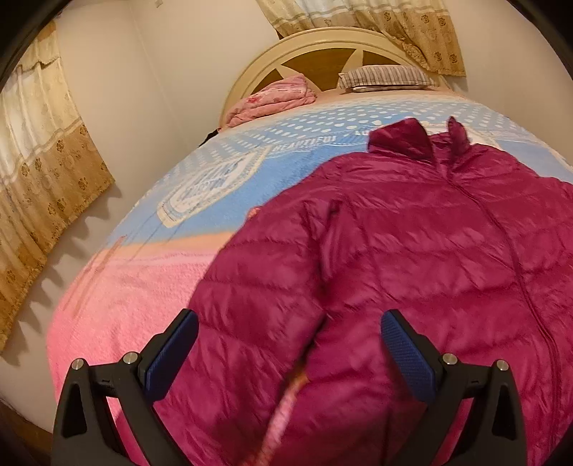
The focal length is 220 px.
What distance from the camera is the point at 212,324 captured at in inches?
7.44

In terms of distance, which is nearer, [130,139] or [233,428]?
[233,428]

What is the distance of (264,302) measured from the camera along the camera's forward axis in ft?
0.562

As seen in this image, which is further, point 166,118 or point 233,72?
point 166,118

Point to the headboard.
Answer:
[322, 47]

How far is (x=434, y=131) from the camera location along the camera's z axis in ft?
1.331

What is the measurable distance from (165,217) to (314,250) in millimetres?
434

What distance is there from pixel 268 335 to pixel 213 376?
62 mm

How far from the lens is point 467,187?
214mm

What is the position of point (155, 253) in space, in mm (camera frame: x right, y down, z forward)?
(-251, 14, 363)

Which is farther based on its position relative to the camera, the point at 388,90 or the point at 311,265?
the point at 388,90

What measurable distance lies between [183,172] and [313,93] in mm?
978

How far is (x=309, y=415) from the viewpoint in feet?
0.360

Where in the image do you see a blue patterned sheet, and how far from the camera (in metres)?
(287, 151), 0.509 metres

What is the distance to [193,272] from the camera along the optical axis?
0.950 feet

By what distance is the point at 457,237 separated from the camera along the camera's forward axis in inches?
6.30

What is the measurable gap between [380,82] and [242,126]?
0.878 meters

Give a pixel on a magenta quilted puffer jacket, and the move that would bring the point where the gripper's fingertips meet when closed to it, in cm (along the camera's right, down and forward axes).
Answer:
(412, 251), offset (10.4, -3.1, 3.4)

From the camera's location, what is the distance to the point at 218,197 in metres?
0.436

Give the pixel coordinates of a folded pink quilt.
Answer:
(272, 99)

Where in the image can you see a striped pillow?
(387, 77)

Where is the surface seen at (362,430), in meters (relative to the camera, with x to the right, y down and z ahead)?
(0.043, 0.107, 0.090)
